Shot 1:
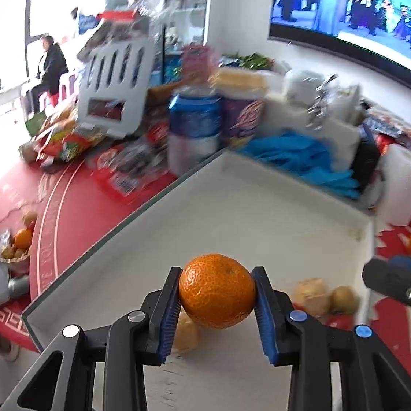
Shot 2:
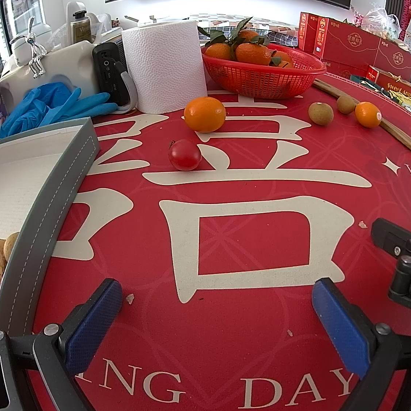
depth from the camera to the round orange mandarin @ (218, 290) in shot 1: 4 inches
